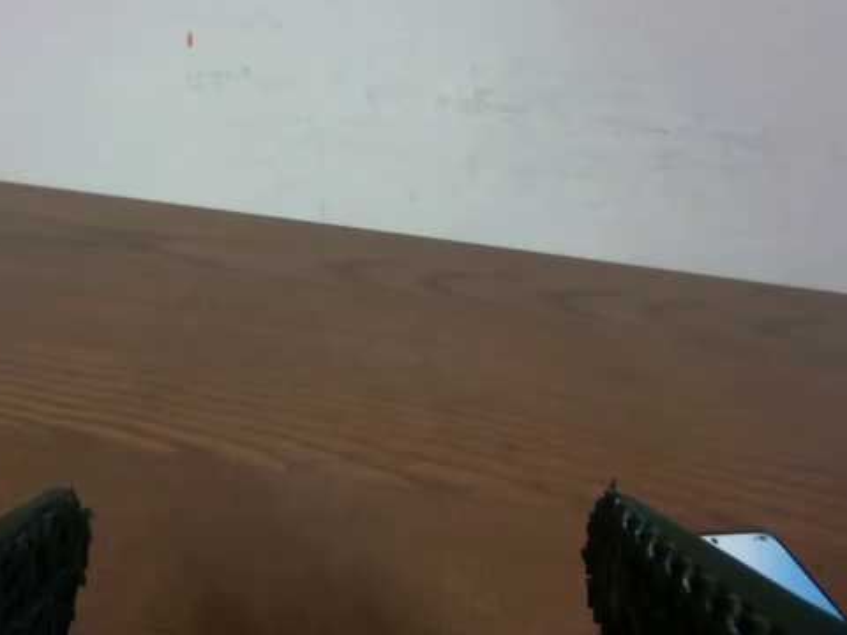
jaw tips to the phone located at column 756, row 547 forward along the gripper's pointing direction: 5.6 inches
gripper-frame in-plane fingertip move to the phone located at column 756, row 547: right by 8.5 inches / down by 6.5 inches
